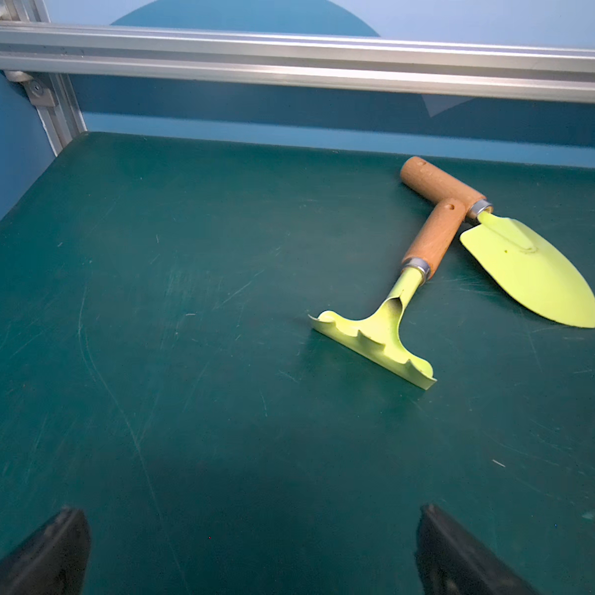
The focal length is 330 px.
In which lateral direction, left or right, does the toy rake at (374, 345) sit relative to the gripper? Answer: right
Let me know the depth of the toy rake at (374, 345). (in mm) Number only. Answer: 181
